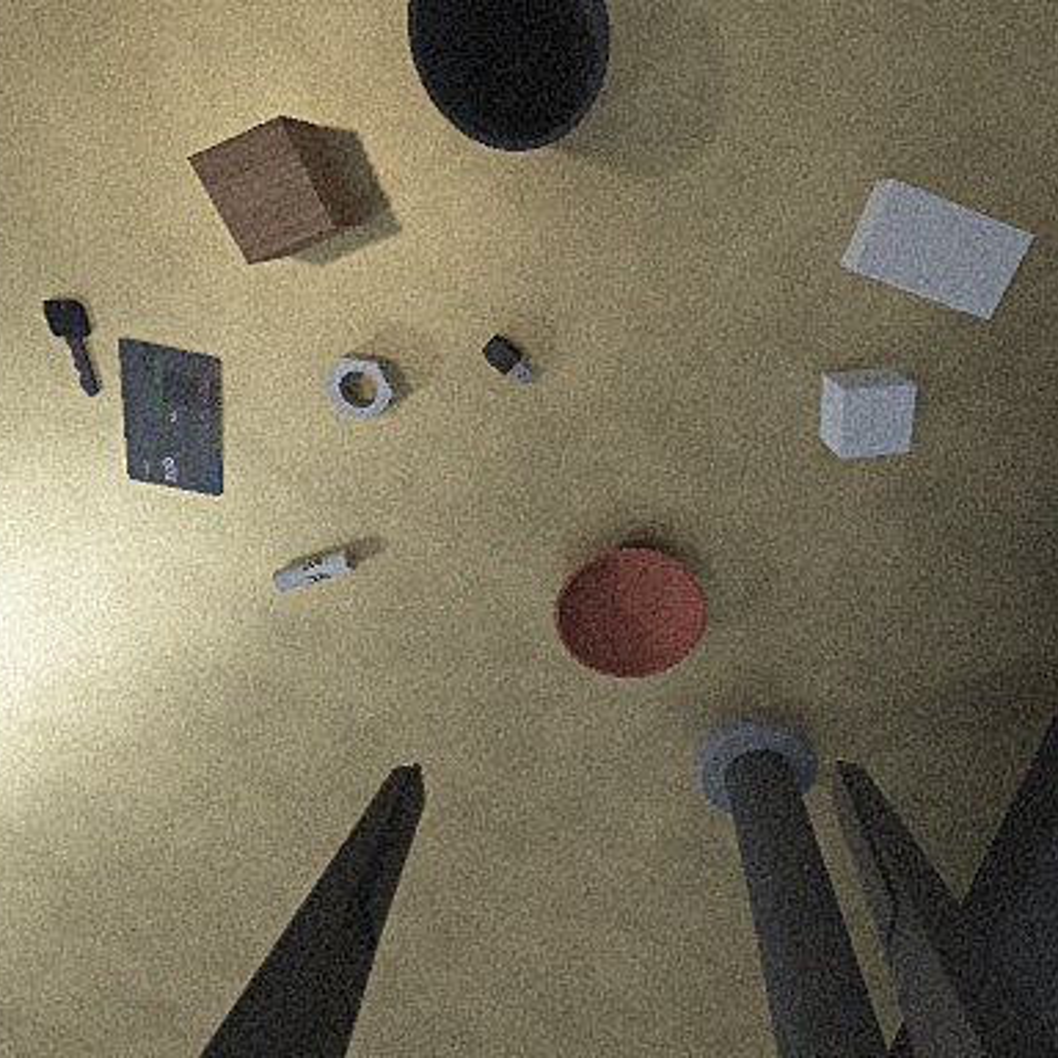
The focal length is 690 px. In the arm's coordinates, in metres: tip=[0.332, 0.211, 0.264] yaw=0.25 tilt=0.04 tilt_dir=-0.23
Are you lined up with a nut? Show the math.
Nut: at (348, 398)
Where the gripper would land: (604, 368)
Error right in the image ≈ -0.143 m
Error up in the image ≈ -0.012 m
Image right, in the arm's axes = (cos(yaw), sin(yaw)) = (cos(0.25), sin(0.25)) = (0.969, 0.247)
Image up, in the arm's axes = (-sin(yaw), cos(yaw)) = (-0.247, 0.969)
Move = error right × image right + error up × image up = -0.143 × (0.969, 0.247) + (-0.012) × (-0.247, 0.969) = (-0.136, -0.047) m
Target = tip + move = (0.332, 0.211) + (-0.136, -0.047) = (0.196, 0.164) m
Length of the move = √((-0.136)² + (-0.047)²) = 0.144 m
Lined up (within 0.02 m)? 0.144 ≥ 0.02, so no
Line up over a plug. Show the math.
Plug: at (508, 359)
Where the gripper would land: (604, 368)
Error right in the image ≈ -0.053 m
Error up in the image ≈ 0.008 m
Image right, in the arm's axes = (cos(yaw), sin(yaw)) = (cos(0.25), sin(0.25)) = (0.969, 0.247)
Image up, in the arm's axes = (-sin(yaw), cos(yaw)) = (-0.247, 0.969)
Move = error right × image right + error up × image up = -0.053 × (0.969, 0.247) + 0.008 × (-0.247, 0.969) = (-0.053, -0.005) m
Target = tip + move = (0.332, 0.211) + (-0.053, -0.005) = (0.279, 0.206) m
Length of the move = √((-0.053)² + (-0.005)²) = 0.053 m
Lined up before moving (within 0.02 m)? 0.053 ≥ 0.02, so no
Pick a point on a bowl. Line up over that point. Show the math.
Bowl: at (629, 613)
Where the gripper would land: (604, 368)
Error right in the image ≈ 0.013 m
Error up in the image ≈ -0.162 m
Image right, in the arm's axes = (cos(yaw), sin(yaw)) = (cos(0.25), sin(0.25)) = (0.969, 0.247)
Image up, in the arm's axes = (-sin(yaw), cos(yaw)) = (-0.247, 0.969)
Move = error right × image right + error up × image up = 0.013 × (0.969, 0.247) + (-0.162) × (-0.247, 0.969) = (0.053, -0.154) m
Target = tip + move = (0.332, 0.211) + (0.053, -0.154) = (0.385, 0.057) m
Length of the move = √(0.053² + (-0.154)²) = 0.163 m
Lined up before moving (within 0.02 m)? 0.163 ≥ 0.02, so no
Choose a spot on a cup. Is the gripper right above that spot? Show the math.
Cup: at (511, 64)
Where the gripper would land: (604, 368)
Error right in the image ≈ -0.041 m
Error up in the image ≈ 0.145 m
Image right, in the arm's axes = (cos(yaw), sin(yaw)) = (cos(0.25), sin(0.25)) = (0.969, 0.247)
Image up, in the arm's axes = (-sin(yaw), cos(yaw)) = (-0.247, 0.969)
Move = error right × image right + error up × image up = -0.041 × (0.969, 0.247) + 0.145 × (-0.247, 0.969) = (-0.076, 0.130) m
Target = tip + move = (0.332, 0.211) + (-0.076, 0.130) = (0.256, 0.341) m
Length of the move = √((-0.076)² + 0.130²) = 0.151 m
Lined up (within 0.02 m)? 0.151 ≥ 0.02, so no
